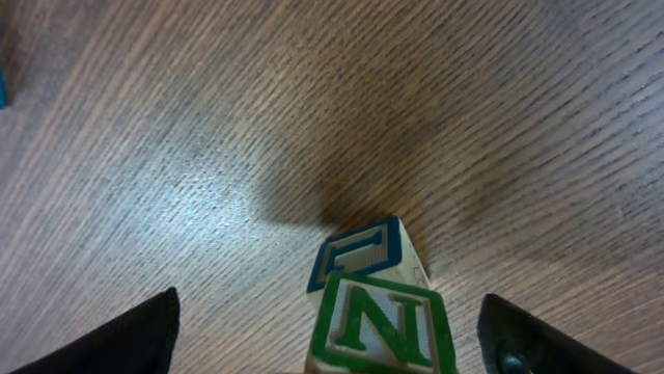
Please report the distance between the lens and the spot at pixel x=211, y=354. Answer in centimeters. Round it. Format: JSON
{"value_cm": 15}

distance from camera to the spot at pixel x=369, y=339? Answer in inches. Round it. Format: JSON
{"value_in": 3}

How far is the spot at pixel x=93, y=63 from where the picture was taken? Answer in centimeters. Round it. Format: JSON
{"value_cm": 11}

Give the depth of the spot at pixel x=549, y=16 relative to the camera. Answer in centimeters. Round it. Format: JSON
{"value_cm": 9}

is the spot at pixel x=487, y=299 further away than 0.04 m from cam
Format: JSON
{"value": true}

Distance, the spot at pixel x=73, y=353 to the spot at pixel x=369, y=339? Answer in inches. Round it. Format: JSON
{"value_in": 2}

